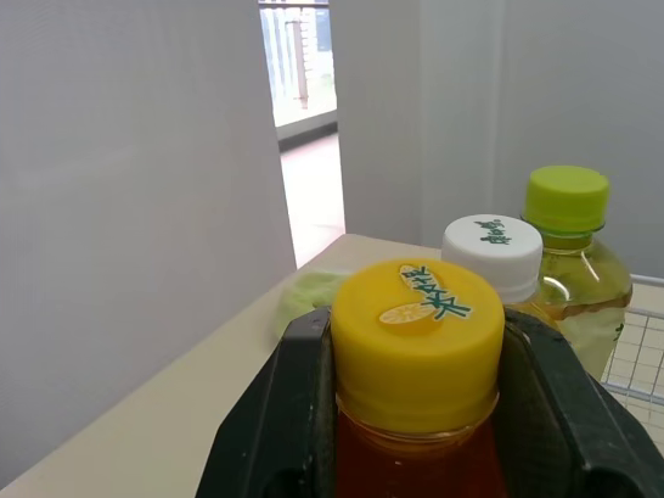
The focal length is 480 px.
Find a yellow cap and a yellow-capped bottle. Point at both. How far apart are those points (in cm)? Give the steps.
Yellow cap: pixel (416, 322), depth ≈ 7.9 cm
Yellow-capped bottle: pixel (586, 284), depth ≈ 18.3 cm
Offset in the image plane ≈ 7.6 cm
Depth offset = 18.3 - 7.9 = 10.4 cm
Straight-line distance = √(offset in the image plane² + depth offset²) = √(7.6² + 10.4²) = 12.9 cm
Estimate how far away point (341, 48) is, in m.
0.893
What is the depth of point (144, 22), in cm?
65.8
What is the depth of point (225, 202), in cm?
86.7
